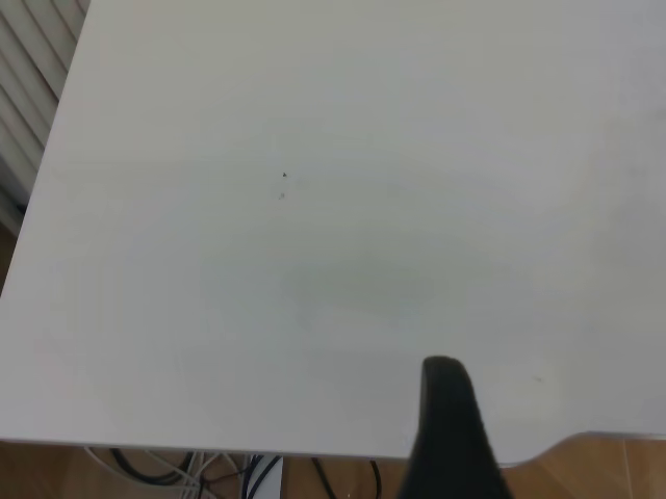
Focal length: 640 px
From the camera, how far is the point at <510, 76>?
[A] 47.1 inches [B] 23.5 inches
B

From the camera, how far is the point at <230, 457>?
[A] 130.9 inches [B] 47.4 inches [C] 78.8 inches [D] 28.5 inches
B

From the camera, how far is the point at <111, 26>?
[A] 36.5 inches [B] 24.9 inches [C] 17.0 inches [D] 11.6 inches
B

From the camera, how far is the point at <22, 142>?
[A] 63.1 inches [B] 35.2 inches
B

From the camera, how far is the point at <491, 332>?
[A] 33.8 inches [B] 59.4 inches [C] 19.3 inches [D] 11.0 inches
C

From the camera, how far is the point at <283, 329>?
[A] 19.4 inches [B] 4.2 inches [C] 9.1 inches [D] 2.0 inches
A

